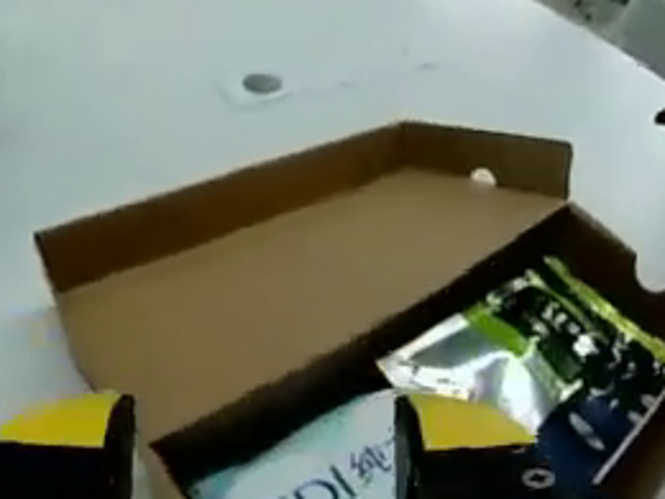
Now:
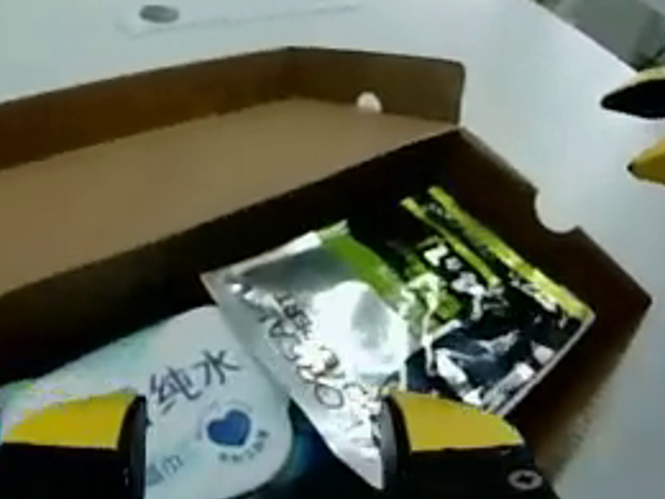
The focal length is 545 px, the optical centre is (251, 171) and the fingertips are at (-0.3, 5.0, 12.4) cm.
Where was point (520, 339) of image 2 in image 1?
[628, 390]
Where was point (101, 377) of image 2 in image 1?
[306, 455]
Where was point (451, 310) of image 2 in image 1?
[574, 371]
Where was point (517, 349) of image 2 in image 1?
[628, 399]
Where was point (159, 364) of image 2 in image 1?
[357, 443]
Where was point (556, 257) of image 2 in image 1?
[652, 313]
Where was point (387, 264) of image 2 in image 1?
[522, 335]
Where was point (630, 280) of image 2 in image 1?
out of view
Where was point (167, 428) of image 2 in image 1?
[370, 498]
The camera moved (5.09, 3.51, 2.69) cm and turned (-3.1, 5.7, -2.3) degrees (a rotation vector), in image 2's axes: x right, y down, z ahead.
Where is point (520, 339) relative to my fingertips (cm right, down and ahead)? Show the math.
In image 1: (628, 390)
Lens distortion: too large to triangulate
Estimated depth ≈ 21.7 cm
Right of the camera ≈ 12.2 cm
Down from the camera ≈ 7.6 cm
Offset = (right, down, depth) − fingertips = (12.2, 7.6, 21.7) − (-0.3, 5.0, 12.4) = (12.5, 2.6, 9.3) cm
If I closed now, would that point be between the fingertips? no
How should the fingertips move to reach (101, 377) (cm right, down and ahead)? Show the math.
In image 1: (306, 455)
Lens distortion: too large to triangulate
Estimated depth ≈ 18.1 cm
Right of the camera ≈ -5.4 cm
Down from the camera ≈ 7.4 cm
Offset = (right, down, depth) − fingertips = (-5.4, 7.4, 18.1) − (-0.3, 5.0, 12.4) = (-5.1, 2.4, 5.7) cm
If I closed now, would that point be between the fingertips? no
